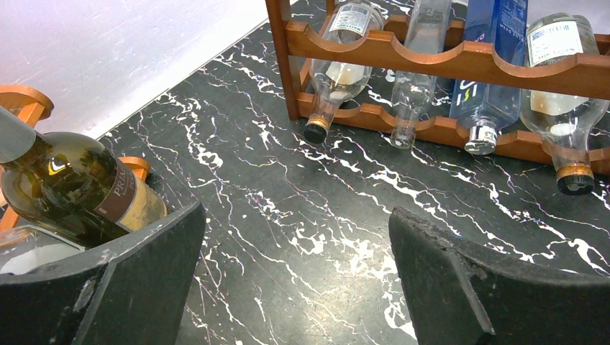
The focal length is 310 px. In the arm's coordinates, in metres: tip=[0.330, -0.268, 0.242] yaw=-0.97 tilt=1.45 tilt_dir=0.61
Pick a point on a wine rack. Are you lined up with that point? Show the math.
Wine rack: pixel (24, 100)
Spot straight below the gripper: (316, 303)
Error right in the picture ≈ -0.289 m
Error up in the picture ≈ 0.170 m
Picture right, in the arm's axes = (cos(yaw), sin(yaw)) = (cos(-0.97), sin(-0.97)) = (0.565, -0.825)
Picture up, in the arm's axes = (-sin(yaw), cos(yaw)) = (0.825, 0.565)
Move = error right × picture right + error up × picture up = -0.289 × (0.565, -0.825) + 0.170 × (0.825, 0.565) = (-0.023, 0.334) m
Goal = tip + move = (0.330, -0.268) + (-0.023, 0.334) = (0.307, 0.066) m
Distance to move = √((-0.023)² + 0.334²) = 0.335 m
Lined up (within 0.02 m)? 0.335 ≥ 0.02, so no
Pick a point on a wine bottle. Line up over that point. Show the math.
Wine bottle: pixel (73, 190)
Spot straight below the gripper: (316, 303)
Error right in the picture ≈ -0.164 m
Error up in the picture ≈ 0.043 m
Picture right, in the arm's axes = (cos(yaw), sin(yaw)) = (cos(-0.97), sin(-0.97)) = (0.565, -0.825)
Picture up, in the arm's axes = (-sin(yaw), cos(yaw)) = (0.825, 0.565)
Move = error right × picture right + error up × picture up = -0.164 × (0.565, -0.825) + 0.043 × (0.825, 0.565) = (-0.057, 0.160) m
Goal = tip + move = (0.330, -0.268) + (-0.057, 0.160) = (0.273, -0.108) m
Distance to move = √((-0.057)² + 0.160²) = 0.170 m
Lined up before moving (within 0.02 m)? 0.170 ≥ 0.02, so no
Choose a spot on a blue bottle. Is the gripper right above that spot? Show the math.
Blue bottle: pixel (485, 103)
Spot straight below the gripper: (316, 303)
Error right in the picture ≈ 0.212 m
Error up in the picture ≈ 0.207 m
Picture right, in the arm's axes = (cos(yaw), sin(yaw)) = (cos(-0.97), sin(-0.97)) = (0.565, -0.825)
Picture up, in the arm's axes = (-sin(yaw), cos(yaw)) = (0.825, 0.565)
Move = error right × picture right + error up × picture up = 0.212 × (0.565, -0.825) + 0.207 × (0.825, 0.565) = (0.291, -0.058) m
Goal = tip + move = (0.330, -0.268) + (0.291, -0.058) = (0.621, -0.326) m
Distance to move = √(0.291² + (-0.058)²) = 0.297 m
Lined up (within 0.02 m)? 0.297 ≥ 0.02, so no
